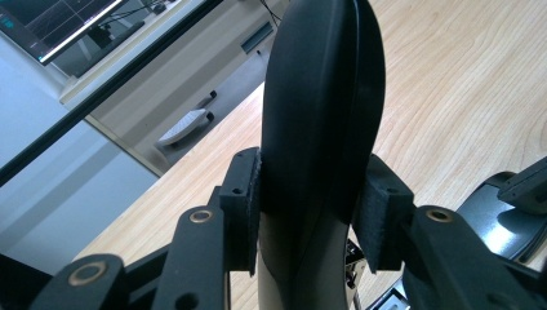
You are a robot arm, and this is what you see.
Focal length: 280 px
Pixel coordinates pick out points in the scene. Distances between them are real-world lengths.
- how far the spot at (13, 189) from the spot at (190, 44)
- 1012 millimeters
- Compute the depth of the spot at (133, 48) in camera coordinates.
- 1155 millimeters
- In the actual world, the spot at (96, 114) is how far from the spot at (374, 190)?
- 1492 millimeters
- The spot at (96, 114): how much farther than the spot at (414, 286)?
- 1221 millimeters
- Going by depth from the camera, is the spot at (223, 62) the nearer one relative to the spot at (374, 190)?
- nope
